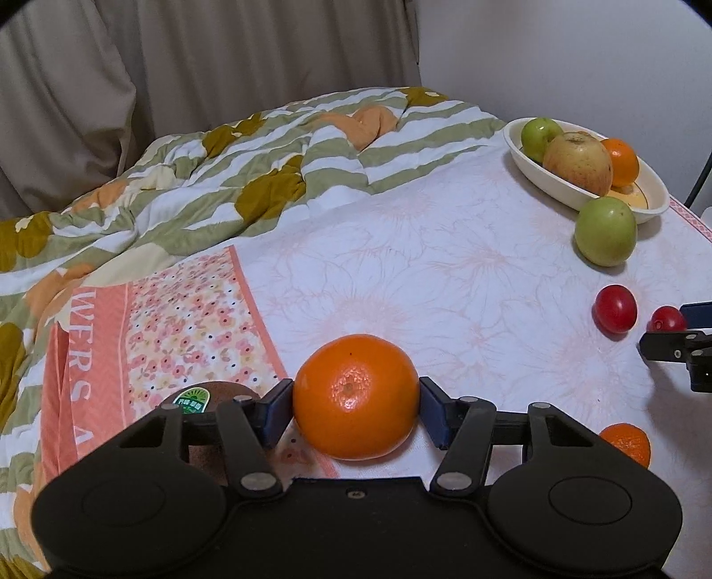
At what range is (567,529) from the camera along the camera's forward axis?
4.0 centimetres

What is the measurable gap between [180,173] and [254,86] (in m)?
0.57

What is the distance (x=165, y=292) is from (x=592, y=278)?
0.34m

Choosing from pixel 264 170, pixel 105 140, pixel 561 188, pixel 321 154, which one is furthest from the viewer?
pixel 105 140

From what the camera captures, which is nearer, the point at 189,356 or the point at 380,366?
the point at 380,366

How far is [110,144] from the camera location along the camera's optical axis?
31.78 inches

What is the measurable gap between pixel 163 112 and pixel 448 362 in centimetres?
129.3

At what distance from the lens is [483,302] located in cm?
20.2

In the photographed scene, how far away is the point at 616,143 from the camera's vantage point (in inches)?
9.52

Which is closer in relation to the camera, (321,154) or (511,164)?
(511,164)

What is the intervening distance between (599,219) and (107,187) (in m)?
1.07

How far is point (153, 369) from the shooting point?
195 millimetres

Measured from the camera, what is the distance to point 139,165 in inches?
32.31

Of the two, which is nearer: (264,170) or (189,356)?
(189,356)

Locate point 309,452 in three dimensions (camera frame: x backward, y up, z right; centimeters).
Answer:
(-15.7, -7.1, -2.4)

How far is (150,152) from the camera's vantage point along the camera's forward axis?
2.886 feet

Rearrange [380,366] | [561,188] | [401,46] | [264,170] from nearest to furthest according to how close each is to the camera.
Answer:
1. [380,366]
2. [561,188]
3. [264,170]
4. [401,46]

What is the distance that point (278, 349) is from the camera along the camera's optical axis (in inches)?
7.73

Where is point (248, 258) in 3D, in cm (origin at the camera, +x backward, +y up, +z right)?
(-25.7, 4.2, -8.8)

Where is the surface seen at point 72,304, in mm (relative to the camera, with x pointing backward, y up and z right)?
(-226, 6, -266)

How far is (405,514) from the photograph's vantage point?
0.05 metres

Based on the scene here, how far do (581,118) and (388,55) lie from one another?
2.912ft

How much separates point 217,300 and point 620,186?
41.1 cm
